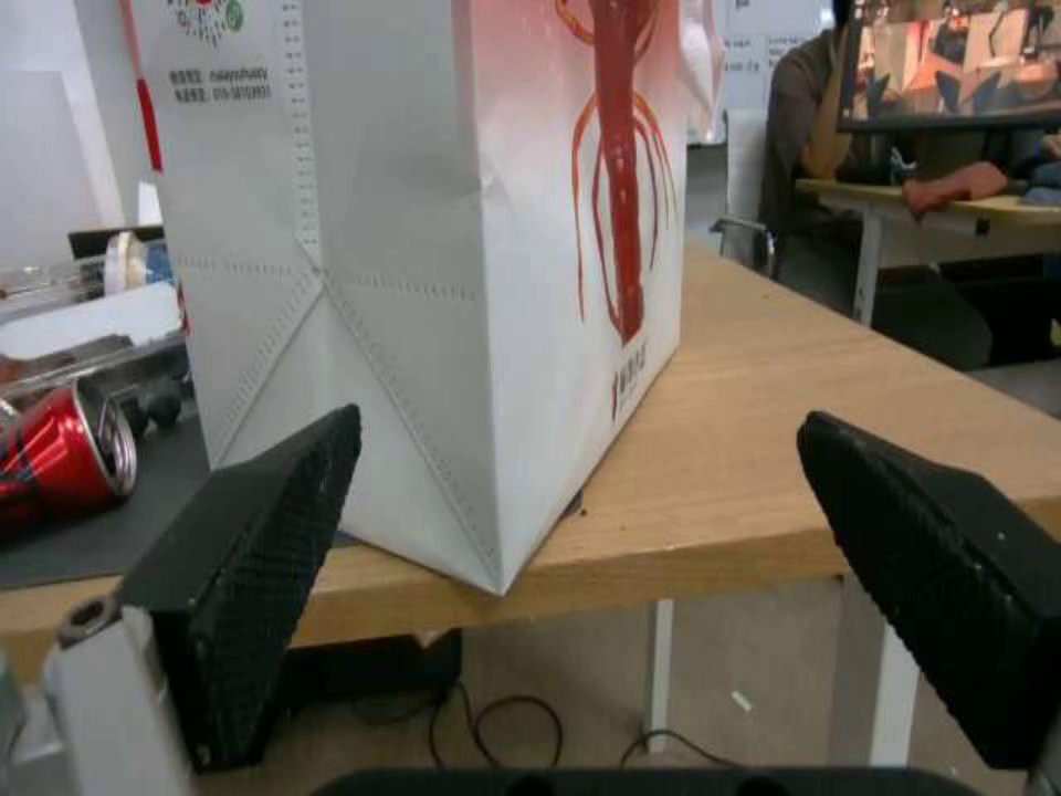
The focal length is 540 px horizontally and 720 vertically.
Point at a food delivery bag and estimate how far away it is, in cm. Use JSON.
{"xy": [442, 276], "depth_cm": 19.0}
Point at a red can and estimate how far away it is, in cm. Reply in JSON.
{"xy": [61, 460], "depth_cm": 26.4}
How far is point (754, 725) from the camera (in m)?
1.043
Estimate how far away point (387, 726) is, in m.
1.106
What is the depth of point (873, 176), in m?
1.271
